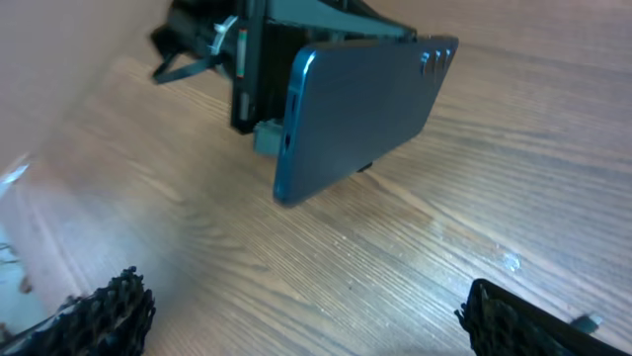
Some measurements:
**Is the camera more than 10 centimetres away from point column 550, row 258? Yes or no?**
yes

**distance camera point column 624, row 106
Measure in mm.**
roughly 313 millimetres

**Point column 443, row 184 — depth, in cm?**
roughly 34.8 centimetres

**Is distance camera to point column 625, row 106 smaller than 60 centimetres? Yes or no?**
yes

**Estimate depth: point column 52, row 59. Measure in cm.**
roughly 66.3 centimetres

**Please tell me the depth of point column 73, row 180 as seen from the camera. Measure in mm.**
roughly 613 millimetres

